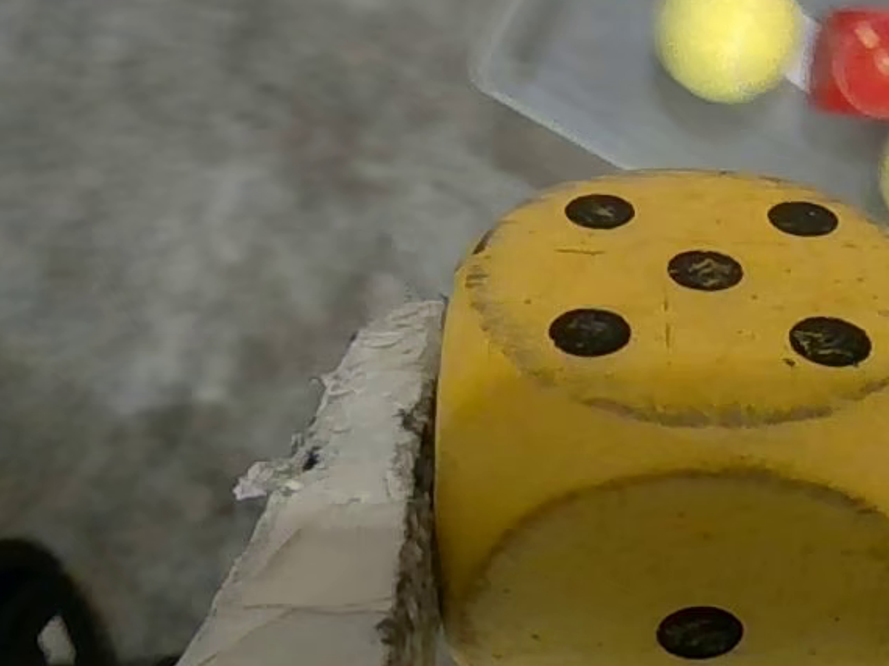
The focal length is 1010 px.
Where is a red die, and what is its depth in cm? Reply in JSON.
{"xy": [872, 69], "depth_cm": 45.7}
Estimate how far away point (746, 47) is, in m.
0.444
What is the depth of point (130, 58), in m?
0.491
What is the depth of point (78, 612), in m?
0.562
